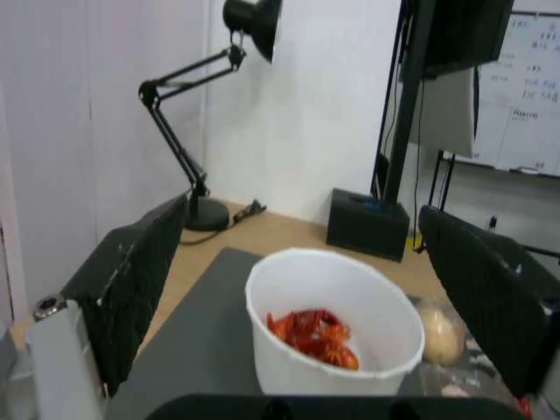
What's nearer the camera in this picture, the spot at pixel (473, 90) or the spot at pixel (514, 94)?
The spot at pixel (473, 90)
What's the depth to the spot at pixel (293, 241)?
~0.77 meters
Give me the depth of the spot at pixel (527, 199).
~2.70 meters
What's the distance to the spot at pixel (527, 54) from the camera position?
~2.31 meters
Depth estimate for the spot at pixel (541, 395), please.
~0.07 meters
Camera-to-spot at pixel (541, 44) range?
~2.28 meters
